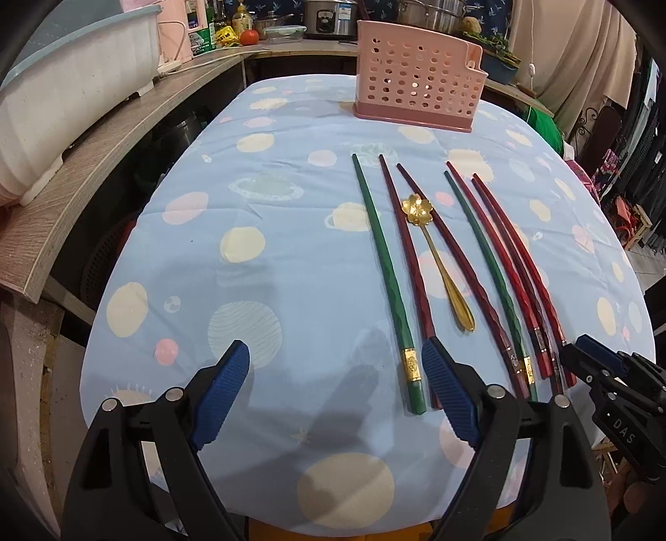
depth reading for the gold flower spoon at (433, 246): 19 cm
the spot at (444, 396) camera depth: 9 cm
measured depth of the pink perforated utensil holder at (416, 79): 25 cm
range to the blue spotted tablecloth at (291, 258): 18 cm
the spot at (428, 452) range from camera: 11 cm
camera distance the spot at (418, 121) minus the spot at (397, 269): 13 cm
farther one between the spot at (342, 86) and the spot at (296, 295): the spot at (342, 86)
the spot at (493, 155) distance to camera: 28 cm
